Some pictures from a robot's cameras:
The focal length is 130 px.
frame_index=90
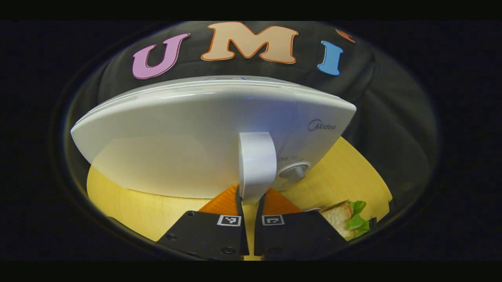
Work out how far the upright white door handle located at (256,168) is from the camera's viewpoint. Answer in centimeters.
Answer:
About 7.5 cm.
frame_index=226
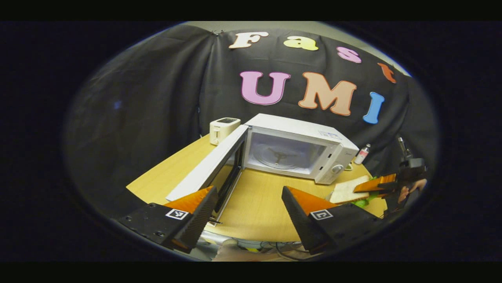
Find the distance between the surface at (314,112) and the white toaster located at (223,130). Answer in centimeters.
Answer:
About 54.7 cm.
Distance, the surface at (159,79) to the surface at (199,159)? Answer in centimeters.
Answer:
About 55.9 cm.
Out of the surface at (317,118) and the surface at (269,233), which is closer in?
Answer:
The surface at (269,233).
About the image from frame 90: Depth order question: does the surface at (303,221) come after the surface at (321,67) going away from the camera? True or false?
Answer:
False.
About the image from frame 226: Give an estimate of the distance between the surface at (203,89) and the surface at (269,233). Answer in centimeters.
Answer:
About 97.5 cm.
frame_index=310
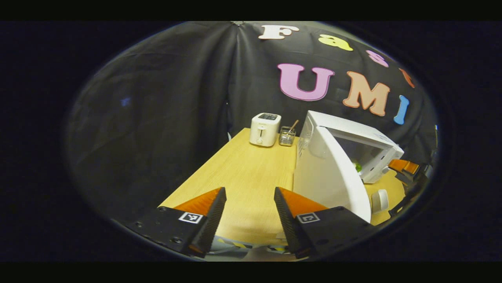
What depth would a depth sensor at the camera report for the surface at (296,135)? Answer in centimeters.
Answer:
About 76.2 cm.
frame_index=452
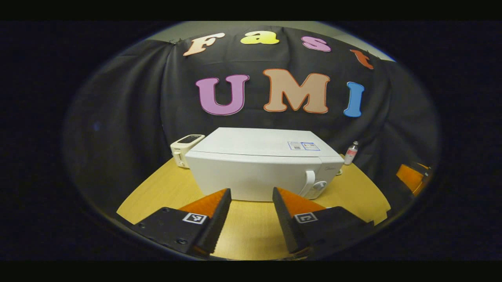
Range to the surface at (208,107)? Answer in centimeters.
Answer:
About 65.0 cm.
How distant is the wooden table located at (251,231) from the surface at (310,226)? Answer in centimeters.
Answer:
About 30.8 cm.
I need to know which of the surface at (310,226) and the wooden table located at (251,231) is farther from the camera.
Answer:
The wooden table located at (251,231).
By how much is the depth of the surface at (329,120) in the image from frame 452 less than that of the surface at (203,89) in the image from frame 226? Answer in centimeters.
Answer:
18.7 cm.
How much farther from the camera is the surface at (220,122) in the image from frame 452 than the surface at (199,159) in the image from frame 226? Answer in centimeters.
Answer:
10.1 cm.
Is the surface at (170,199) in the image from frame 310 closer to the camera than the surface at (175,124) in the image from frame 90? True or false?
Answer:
False.
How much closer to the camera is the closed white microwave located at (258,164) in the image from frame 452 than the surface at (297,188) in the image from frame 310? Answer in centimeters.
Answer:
6.5 cm.
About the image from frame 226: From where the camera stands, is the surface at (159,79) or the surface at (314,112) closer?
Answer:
The surface at (159,79).
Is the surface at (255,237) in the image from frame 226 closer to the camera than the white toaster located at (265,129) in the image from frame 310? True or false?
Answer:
True.
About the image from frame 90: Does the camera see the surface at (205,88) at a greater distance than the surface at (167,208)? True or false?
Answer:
False.
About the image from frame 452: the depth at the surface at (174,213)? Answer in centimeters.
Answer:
About 7.2 cm.
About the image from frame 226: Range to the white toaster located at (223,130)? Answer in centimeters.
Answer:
About 63.8 cm.
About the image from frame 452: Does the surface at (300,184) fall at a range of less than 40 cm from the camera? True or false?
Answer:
True.
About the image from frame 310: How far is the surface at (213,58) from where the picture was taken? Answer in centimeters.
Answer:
About 50.6 cm.
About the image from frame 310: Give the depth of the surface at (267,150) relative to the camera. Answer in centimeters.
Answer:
About 60.8 cm.
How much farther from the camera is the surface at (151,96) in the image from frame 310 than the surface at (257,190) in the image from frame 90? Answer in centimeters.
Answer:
22.7 cm.
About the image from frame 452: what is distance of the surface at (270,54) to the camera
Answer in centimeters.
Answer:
About 50.5 cm.
